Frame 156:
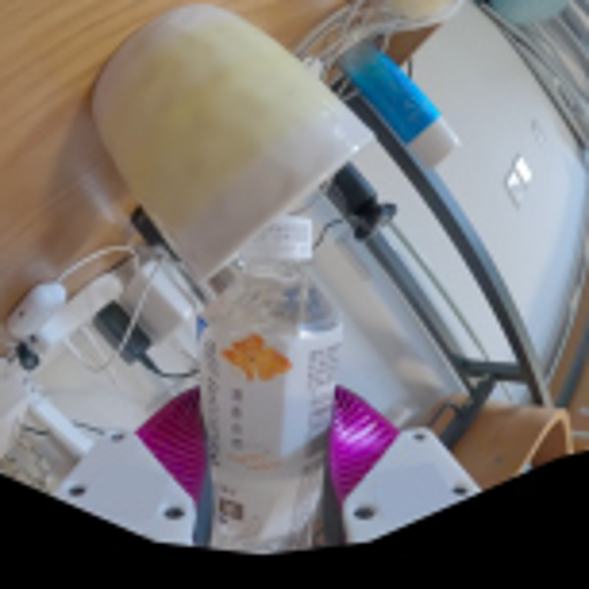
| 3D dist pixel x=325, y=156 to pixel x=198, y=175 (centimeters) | 4 |
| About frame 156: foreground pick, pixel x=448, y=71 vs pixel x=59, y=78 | pixel x=59, y=78 |
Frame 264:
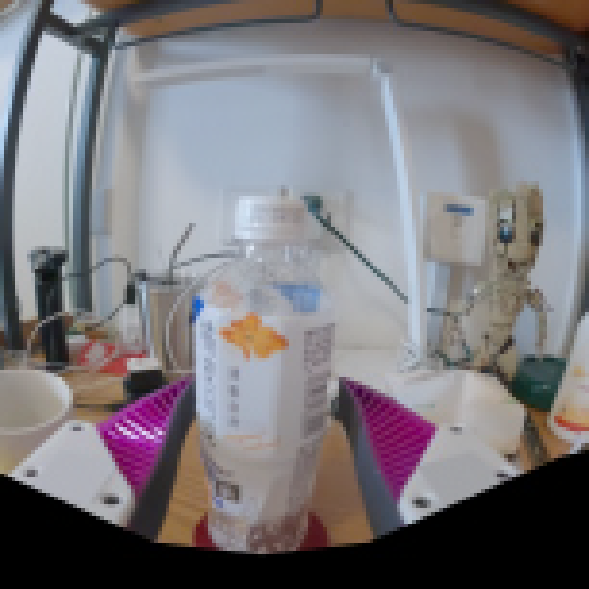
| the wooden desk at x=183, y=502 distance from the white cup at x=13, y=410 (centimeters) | 15 |
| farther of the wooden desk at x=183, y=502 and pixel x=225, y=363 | wooden desk at x=183, y=502 |
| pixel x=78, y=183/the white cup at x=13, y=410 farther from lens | pixel x=78, y=183 |
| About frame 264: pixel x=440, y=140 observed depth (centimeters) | 40 |
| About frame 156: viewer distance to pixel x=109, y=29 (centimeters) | 7 |
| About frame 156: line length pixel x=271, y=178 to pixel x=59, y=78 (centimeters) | 8 |
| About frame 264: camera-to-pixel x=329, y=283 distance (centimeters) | 47 |
